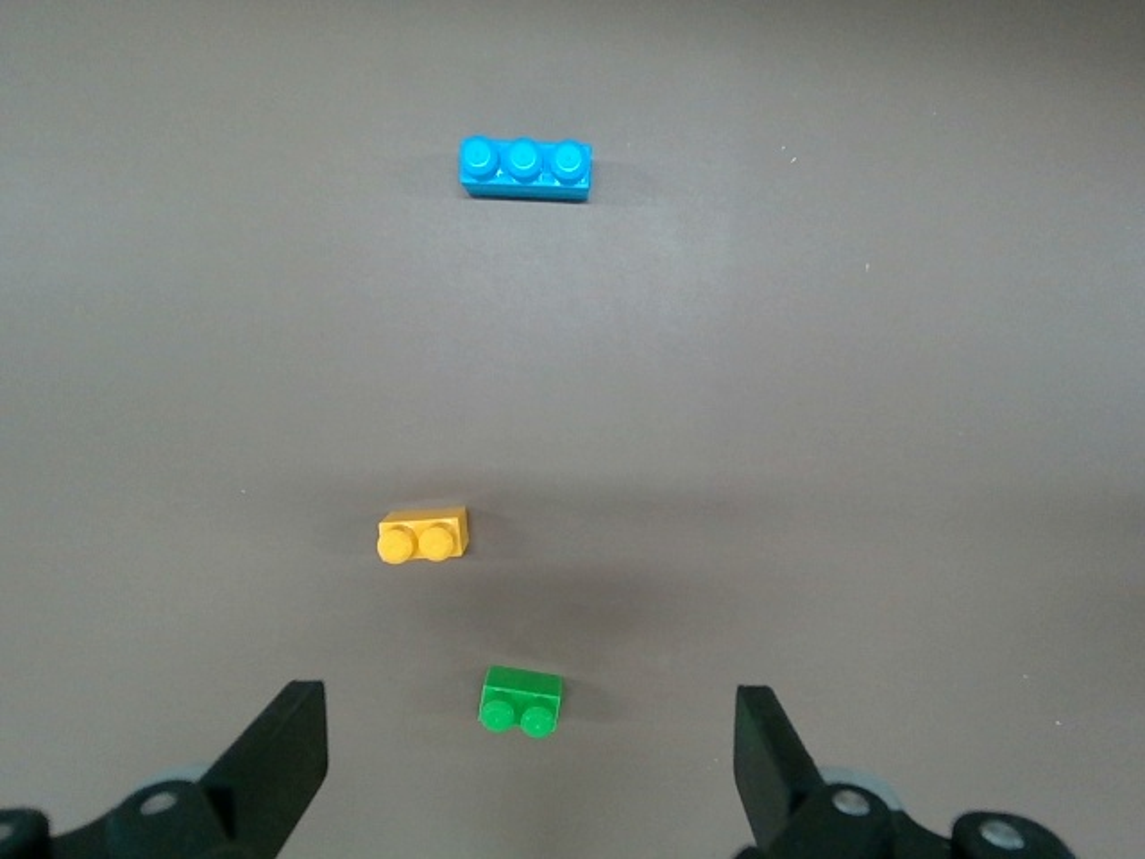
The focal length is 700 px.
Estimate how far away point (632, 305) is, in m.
0.549
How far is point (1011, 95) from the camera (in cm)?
53.2
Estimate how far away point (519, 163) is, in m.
0.484
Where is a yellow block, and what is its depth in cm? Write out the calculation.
Position in the image: (412, 535)
Edges: (379, 538), (468, 532)
Span in the image = √((468 − 379)² + (538 − 532)²) = 89 px
Physical span ≈ 6.7 cm
Distance from the camera = focal length × physical span ÷ span in the image = 700 × 6.7 ÷ 89 = 52.7 cm
